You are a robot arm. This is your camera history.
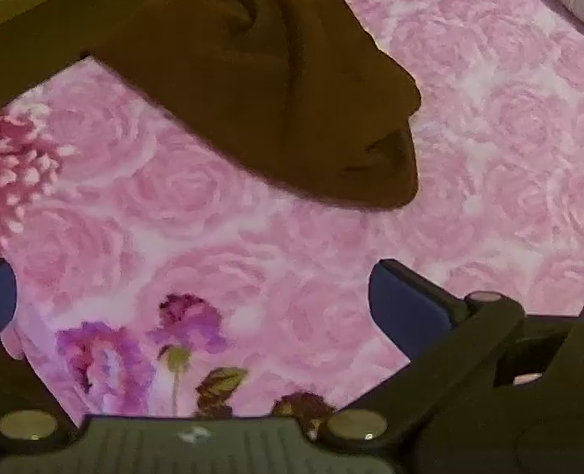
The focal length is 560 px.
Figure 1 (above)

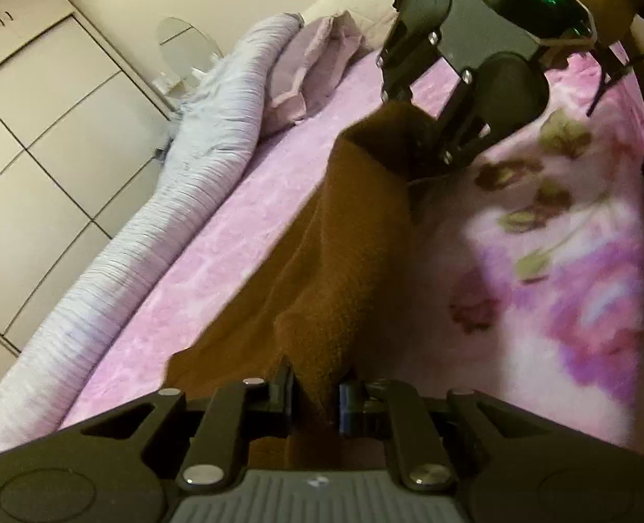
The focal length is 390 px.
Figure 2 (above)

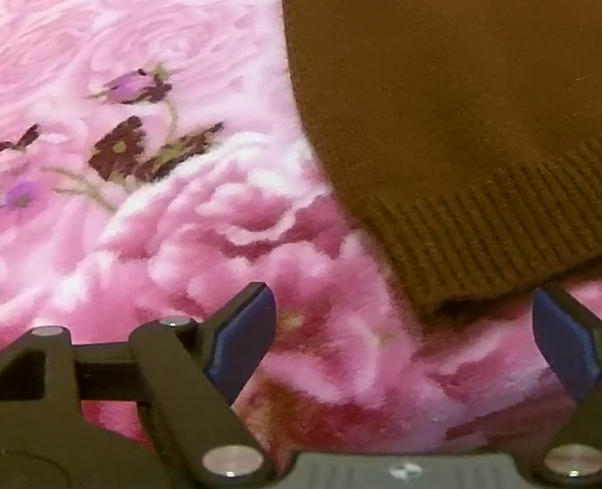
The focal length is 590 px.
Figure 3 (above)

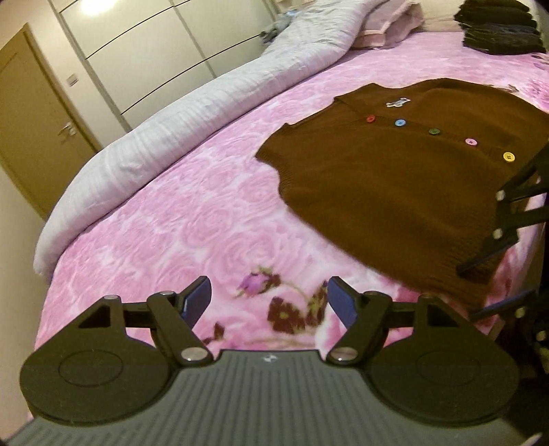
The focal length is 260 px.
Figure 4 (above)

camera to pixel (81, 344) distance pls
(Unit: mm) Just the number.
60
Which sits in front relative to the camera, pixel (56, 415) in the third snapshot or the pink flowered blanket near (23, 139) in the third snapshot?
pixel (56, 415) in the third snapshot
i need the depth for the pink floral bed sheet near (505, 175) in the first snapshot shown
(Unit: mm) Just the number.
589
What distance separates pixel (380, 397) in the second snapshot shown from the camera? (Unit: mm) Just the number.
105
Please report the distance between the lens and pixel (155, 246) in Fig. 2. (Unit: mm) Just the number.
938
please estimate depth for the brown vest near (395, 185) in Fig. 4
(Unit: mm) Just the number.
271
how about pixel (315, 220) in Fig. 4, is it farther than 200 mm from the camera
yes
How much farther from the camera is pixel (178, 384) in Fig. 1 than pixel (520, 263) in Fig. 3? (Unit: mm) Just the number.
244
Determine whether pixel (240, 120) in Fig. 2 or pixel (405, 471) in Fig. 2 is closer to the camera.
pixel (405, 471) in Fig. 2
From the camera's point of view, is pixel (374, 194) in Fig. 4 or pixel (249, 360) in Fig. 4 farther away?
pixel (374, 194) in Fig. 4
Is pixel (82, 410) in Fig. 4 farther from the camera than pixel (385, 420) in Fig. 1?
no
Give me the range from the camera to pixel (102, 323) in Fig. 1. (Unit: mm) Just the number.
431
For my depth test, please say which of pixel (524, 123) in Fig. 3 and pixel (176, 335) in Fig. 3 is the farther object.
pixel (524, 123) in Fig. 3
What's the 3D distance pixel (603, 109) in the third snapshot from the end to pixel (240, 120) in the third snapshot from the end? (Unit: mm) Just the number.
1096
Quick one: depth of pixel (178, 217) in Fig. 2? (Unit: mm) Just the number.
988
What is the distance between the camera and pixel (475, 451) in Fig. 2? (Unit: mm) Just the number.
72
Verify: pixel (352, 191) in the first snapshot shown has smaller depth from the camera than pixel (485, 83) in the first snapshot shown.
yes
